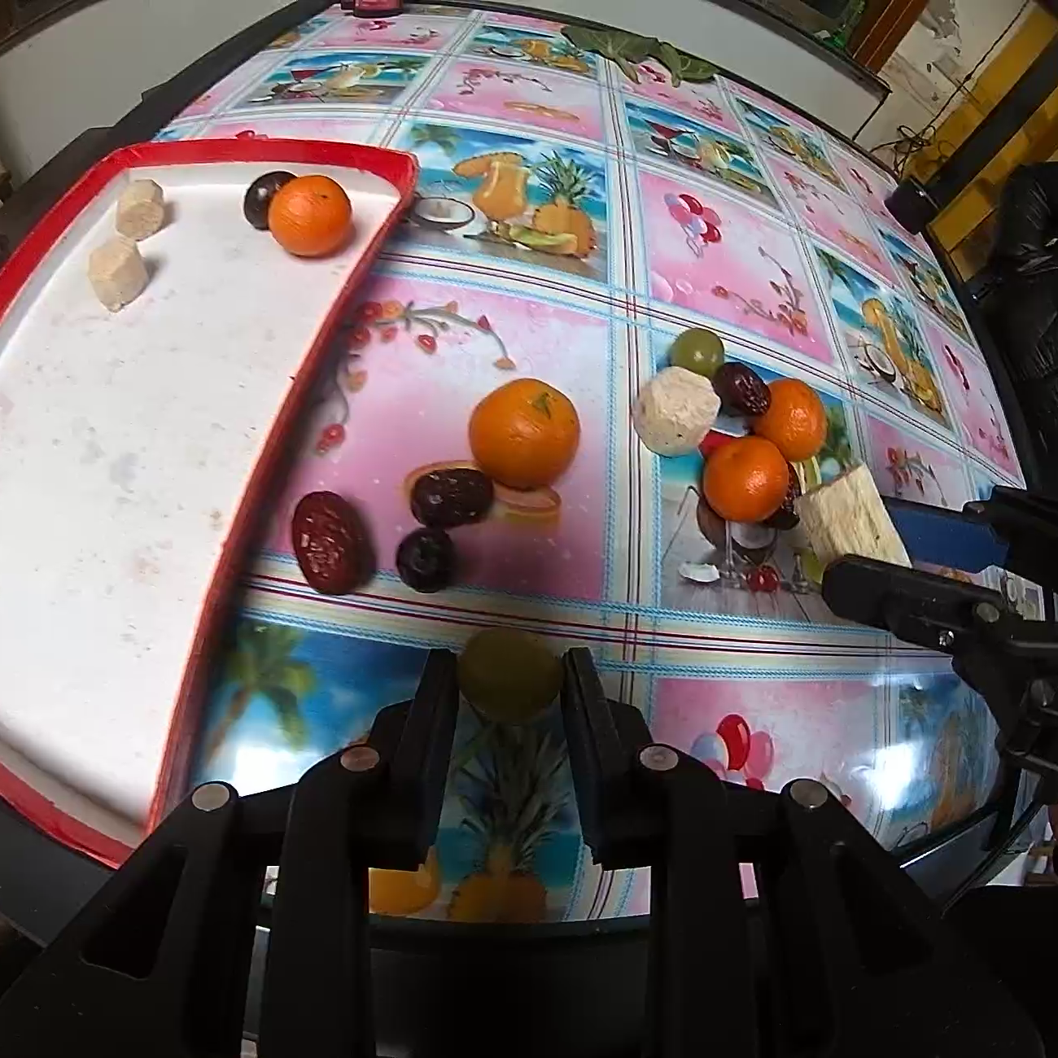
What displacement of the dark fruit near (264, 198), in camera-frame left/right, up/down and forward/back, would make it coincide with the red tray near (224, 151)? Left: 41 mm; up: 52 mm; forward: 7 mm.
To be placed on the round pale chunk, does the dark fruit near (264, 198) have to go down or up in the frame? Down.
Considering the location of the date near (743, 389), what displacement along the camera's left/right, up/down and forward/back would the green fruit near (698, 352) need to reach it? Right: 11 mm; down: 21 mm; back: 18 mm.
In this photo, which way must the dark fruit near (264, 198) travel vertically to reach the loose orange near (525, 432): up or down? Down.
